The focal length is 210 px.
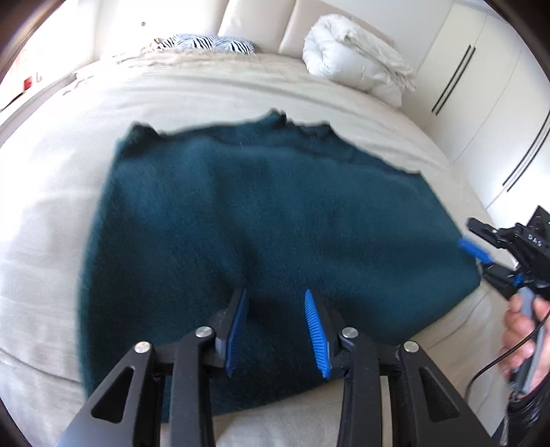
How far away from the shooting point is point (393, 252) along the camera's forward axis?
0.175 m

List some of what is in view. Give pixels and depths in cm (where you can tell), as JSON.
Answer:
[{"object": "beige bed", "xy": [52, 213]}, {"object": "zebra-print pillow", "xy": [206, 43]}, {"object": "dark teal sweater", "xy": [268, 224], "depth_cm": 14.8}, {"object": "rolled white duvet", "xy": [358, 55]}]

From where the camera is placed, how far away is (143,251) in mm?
109

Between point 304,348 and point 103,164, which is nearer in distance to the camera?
point 304,348

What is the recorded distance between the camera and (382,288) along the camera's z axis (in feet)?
0.493

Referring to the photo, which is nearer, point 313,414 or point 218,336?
point 218,336

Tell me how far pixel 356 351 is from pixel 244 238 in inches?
3.79

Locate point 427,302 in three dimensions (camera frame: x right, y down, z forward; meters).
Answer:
(0.145, 0.063, 0.156)

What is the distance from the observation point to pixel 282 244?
0.144 meters

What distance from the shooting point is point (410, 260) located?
0.590 ft

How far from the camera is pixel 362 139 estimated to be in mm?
387

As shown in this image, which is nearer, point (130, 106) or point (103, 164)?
point (103, 164)

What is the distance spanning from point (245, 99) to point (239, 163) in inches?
10.19

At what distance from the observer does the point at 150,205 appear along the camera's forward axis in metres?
0.125

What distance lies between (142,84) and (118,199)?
0.409 metres

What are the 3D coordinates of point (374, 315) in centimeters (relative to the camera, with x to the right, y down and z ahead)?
(7.3, 5.8, 13.6)

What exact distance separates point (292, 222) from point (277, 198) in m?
0.025

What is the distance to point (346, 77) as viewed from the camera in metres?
0.792
